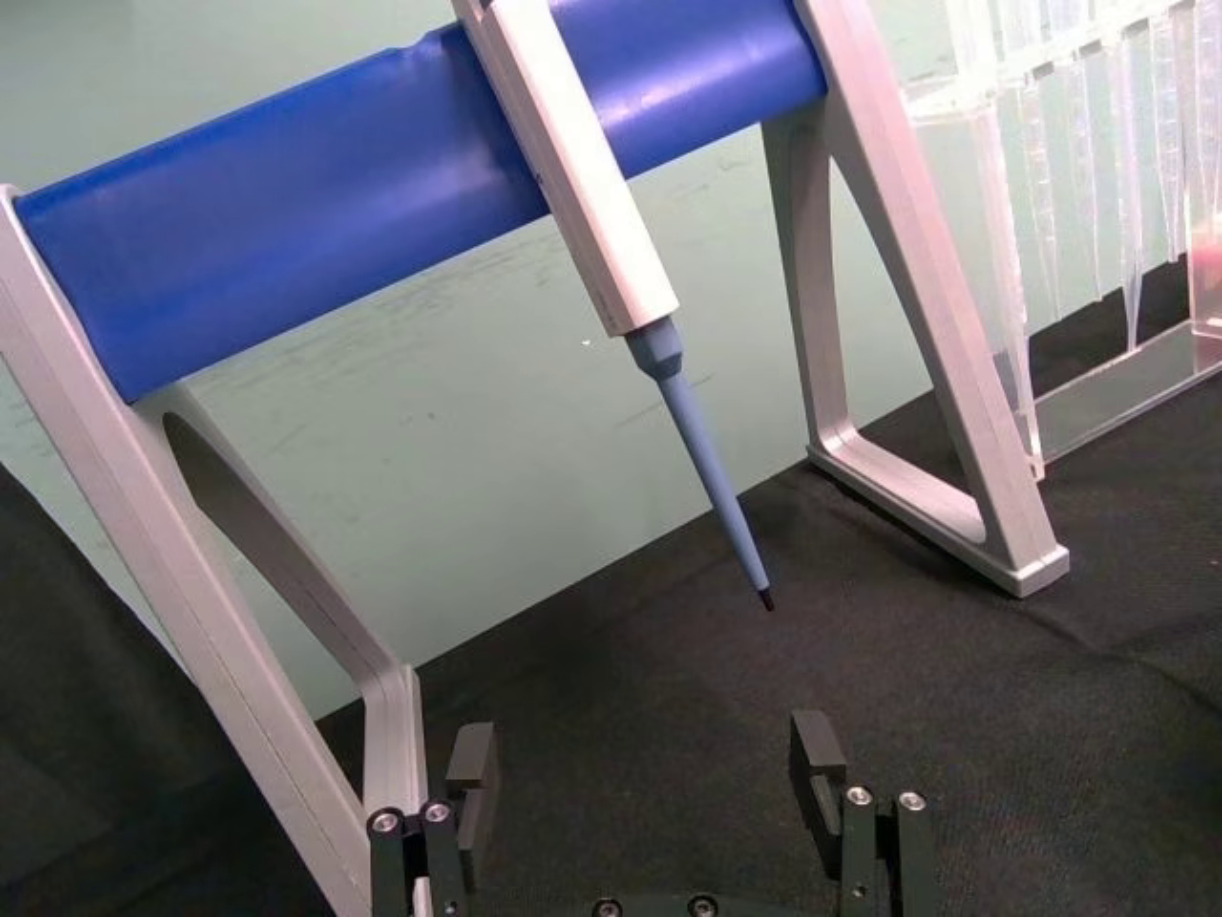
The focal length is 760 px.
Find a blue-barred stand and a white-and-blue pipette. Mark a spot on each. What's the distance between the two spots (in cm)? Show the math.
Blue-barred stand: at (289, 213), depth ≈ 23.3 cm
White-and-blue pipette: at (583, 182), depth ≈ 22.0 cm
Offset across the image ≈ 9.2 cm
Depth offset = 23.3 - 22.0 = 1.3 cm
Distance = √(offset across the image² + depth offset²) = √(9.2² + 1.3²) = 9.3 cm
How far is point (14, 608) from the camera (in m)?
0.532
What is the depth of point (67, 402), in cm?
22.1
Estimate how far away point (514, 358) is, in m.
0.687
